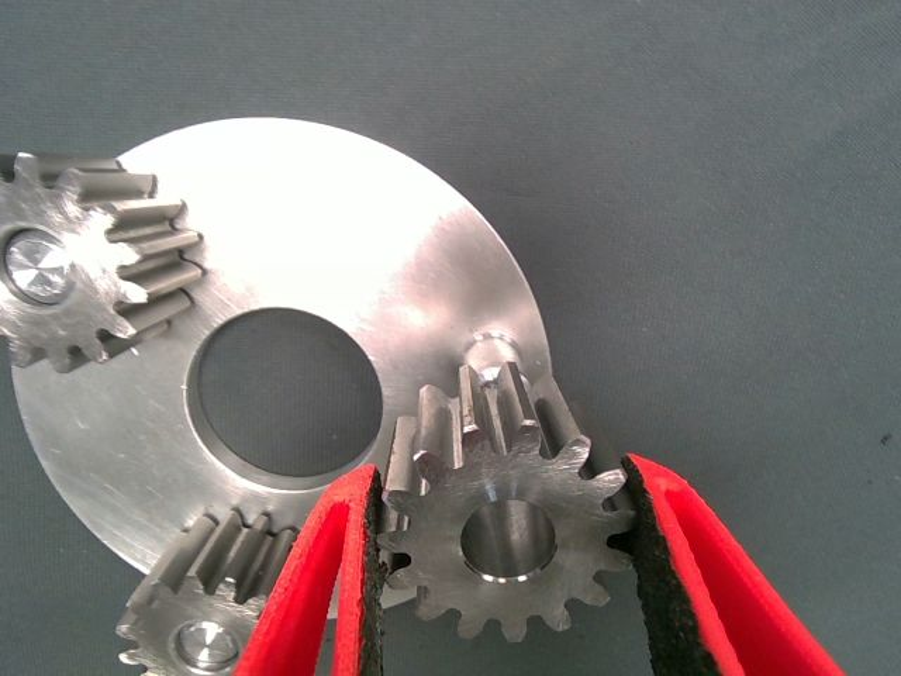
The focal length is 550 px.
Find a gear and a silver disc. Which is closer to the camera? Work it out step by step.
Gear: at (501, 527), depth: about 9.3 cm
Silver disc: at (324, 224), depth: about 12.6 cm
Compare the depths: 9.3 < 12.6
Answer: gear
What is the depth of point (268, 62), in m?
0.122
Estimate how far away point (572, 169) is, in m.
0.129
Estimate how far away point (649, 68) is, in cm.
12.3
